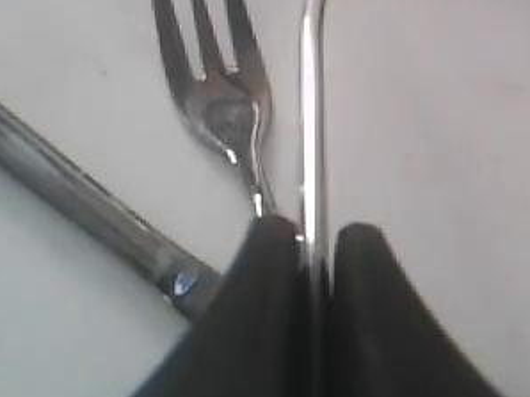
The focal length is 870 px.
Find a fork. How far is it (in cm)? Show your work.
Pixel: (224, 105)
Opposite edges: (169, 89), (261, 63)
Size in the image = √((261 − 169)² + (89 − 63)²) = 96 px
Physical size ≈ 2.2 cm
Distance from the camera = focal length × physical size / size in the image = 870 × 2.2 / 96 = 19.9 cm
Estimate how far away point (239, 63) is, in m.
0.206
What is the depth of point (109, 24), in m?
0.204
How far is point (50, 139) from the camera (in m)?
0.191
